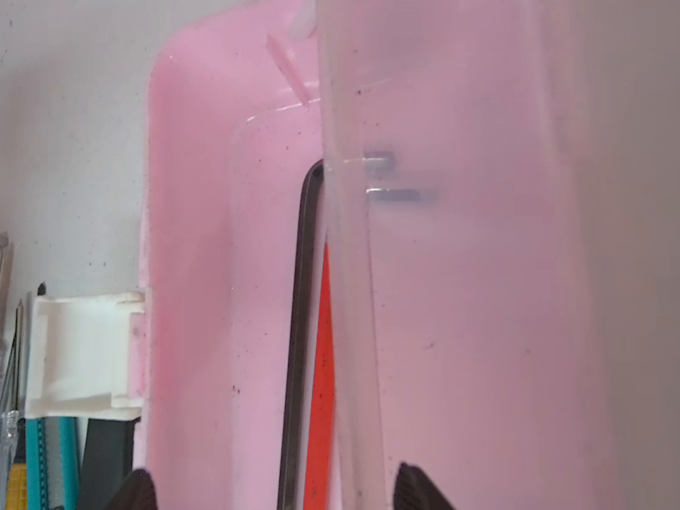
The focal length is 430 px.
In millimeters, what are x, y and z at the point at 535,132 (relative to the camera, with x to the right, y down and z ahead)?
(84, -51, 206)

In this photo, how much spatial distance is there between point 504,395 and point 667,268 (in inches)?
2.98

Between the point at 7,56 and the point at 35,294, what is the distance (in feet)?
0.674

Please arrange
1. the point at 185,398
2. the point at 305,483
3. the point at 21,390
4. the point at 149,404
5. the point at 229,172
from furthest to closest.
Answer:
the point at 21,390 > the point at 229,172 > the point at 305,483 > the point at 185,398 > the point at 149,404

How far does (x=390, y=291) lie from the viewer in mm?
209

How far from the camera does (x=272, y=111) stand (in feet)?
0.784

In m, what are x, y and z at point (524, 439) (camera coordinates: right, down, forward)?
(0.072, 0.069, 0.188)

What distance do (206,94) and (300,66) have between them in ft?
0.162

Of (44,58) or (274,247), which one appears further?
(44,58)

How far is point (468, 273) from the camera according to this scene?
0.663 feet

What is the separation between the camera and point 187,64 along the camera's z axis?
0.190m

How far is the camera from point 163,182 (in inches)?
7.11

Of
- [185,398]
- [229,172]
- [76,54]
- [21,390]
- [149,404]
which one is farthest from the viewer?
[76,54]

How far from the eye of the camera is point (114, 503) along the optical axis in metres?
0.075

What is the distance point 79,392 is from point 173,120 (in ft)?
0.408

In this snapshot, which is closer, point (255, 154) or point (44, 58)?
point (255, 154)

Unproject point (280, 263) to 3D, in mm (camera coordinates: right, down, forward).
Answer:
(-34, 4, 226)

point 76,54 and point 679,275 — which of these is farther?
point 76,54

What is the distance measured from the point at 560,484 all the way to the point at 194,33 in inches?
9.05

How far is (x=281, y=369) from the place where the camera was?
0.217 meters

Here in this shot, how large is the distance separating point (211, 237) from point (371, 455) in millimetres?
136

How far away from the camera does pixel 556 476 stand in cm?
18.4

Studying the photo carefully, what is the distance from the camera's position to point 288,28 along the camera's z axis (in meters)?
0.182
